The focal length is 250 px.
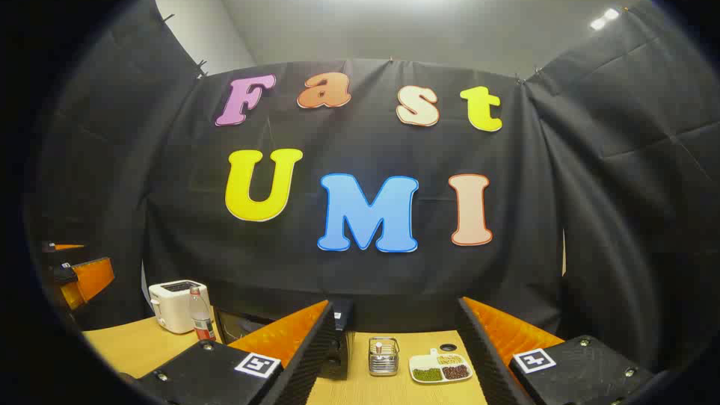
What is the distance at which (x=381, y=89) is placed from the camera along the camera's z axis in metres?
0.949

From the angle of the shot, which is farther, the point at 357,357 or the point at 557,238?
the point at 557,238

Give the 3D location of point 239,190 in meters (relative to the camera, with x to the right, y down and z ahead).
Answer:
(-0.471, -0.054, 0.855)

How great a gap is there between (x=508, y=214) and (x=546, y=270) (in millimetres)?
305

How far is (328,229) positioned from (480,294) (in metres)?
0.609

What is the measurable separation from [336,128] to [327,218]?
0.399 meters

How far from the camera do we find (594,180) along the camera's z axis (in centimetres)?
55.4

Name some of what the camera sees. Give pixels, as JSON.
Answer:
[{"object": "white toaster", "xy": [173, 305]}, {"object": "little glass jar", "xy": [382, 356]}]

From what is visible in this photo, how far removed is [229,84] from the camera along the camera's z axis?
97.8 cm

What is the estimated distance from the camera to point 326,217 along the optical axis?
826mm

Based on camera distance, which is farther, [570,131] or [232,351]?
[570,131]

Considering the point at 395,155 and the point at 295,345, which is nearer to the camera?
the point at 295,345

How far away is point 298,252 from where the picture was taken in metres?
0.805

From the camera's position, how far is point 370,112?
0.916m

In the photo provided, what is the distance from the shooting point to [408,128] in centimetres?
89.5

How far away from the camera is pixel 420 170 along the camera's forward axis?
0.851m

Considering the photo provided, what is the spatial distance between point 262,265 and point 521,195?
40.34 inches

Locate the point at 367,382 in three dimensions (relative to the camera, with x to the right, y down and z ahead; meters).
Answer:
(-0.001, 0.475, 0.411)
